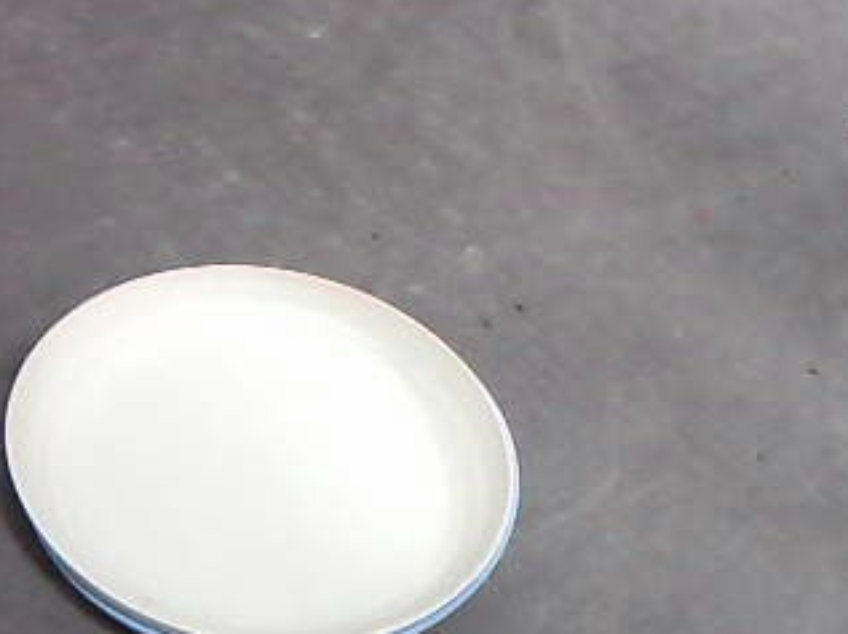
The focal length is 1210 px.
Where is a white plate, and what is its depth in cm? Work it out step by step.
Location: (260, 464)
Endpoints: (9, 465), (514, 465)
Span in the image = 514 - 9 = 505 px
Actual span ≈ 20.7 cm
Distance = focal length · actual span / span in the image = 1210 · 20.7 / 505 = 49.6 cm
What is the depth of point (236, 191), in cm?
64.9
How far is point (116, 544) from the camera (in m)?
0.48
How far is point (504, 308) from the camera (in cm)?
64.0
